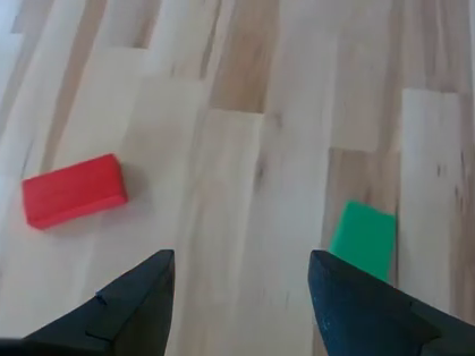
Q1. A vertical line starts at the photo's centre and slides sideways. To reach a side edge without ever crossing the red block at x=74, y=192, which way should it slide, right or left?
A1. Right

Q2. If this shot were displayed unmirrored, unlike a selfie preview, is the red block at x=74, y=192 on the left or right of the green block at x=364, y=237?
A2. Left

